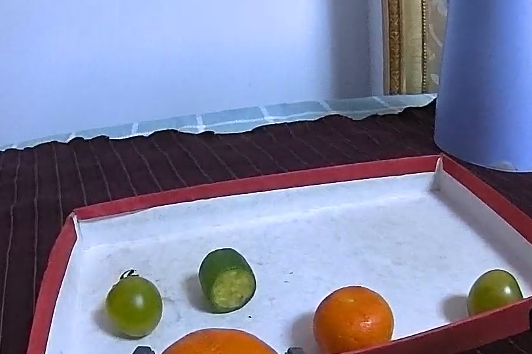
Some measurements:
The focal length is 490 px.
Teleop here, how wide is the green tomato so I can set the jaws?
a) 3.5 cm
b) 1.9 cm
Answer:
a
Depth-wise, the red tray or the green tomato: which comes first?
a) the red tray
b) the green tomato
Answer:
a
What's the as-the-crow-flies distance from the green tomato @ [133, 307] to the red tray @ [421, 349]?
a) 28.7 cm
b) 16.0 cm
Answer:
b
